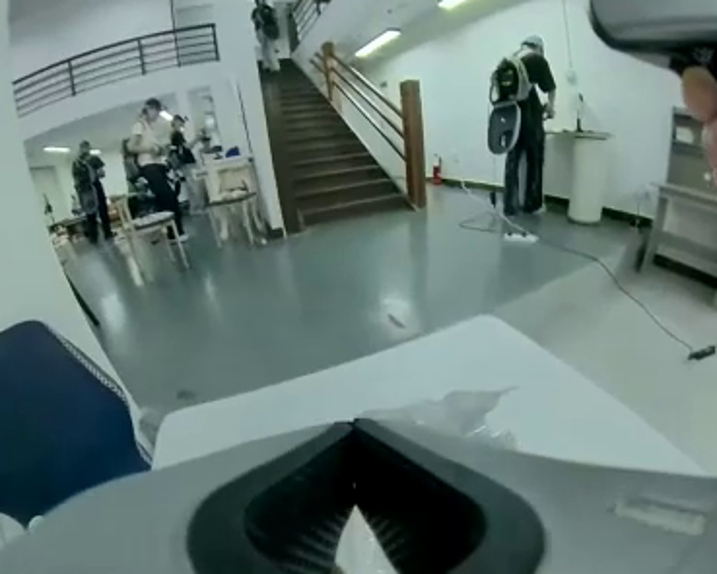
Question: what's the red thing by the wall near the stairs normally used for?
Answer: it looks like a fire extinguisher, which is used for putting out small fires.

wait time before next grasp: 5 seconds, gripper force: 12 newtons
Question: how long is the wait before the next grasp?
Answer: the wait before the next grasp is 5 seconds.

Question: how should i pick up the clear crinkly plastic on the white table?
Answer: pinch it gently by a raised fold and lift slowly so it doesn't slip.

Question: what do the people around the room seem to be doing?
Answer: working at separate tables and stands while wearing backpacks

Question: Find the distance between the spot at (78,378) and the staircase at (335,158).
Answer: Straight-line distance, the spot at (78,378) to the staircase at (335,158): 3.482 meters.

